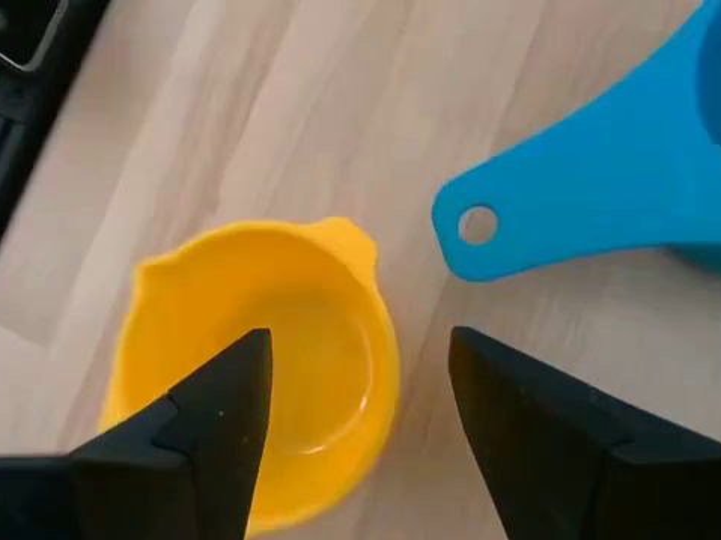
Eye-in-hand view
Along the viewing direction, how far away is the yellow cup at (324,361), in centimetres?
17.0 cm
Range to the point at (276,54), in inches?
7.7 in
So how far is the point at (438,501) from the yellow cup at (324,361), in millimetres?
58 mm
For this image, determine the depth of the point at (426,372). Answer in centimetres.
16.5 cm
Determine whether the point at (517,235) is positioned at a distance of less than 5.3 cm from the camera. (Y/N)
N
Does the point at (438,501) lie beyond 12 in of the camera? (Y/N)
N
